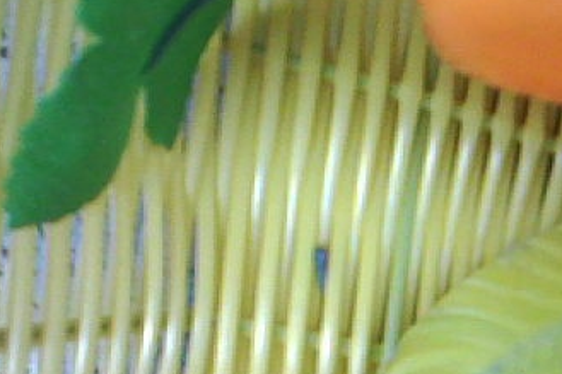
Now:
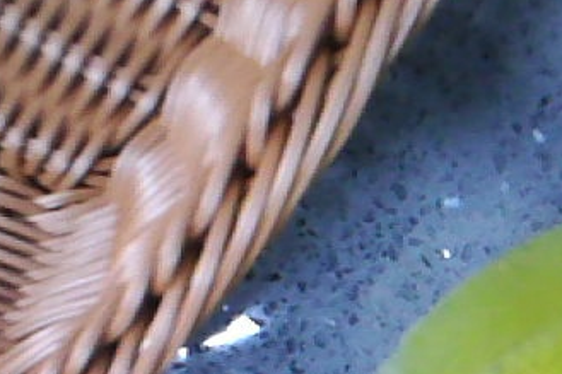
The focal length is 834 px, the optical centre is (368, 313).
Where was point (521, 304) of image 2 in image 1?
moved
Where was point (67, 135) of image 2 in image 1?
out of view
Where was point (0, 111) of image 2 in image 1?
out of view
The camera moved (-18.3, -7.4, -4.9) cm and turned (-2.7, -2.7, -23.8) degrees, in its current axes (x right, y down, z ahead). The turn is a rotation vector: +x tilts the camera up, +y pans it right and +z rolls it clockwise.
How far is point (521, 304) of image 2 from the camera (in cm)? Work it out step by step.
Same point in image 1: it moved, so can't triangulate
Depth by eye ≈ 8.8 cm
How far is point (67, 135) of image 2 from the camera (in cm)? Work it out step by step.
Same point in image 1: out of view, so can't triangulate
Depth by eye ≈ 17.5 cm
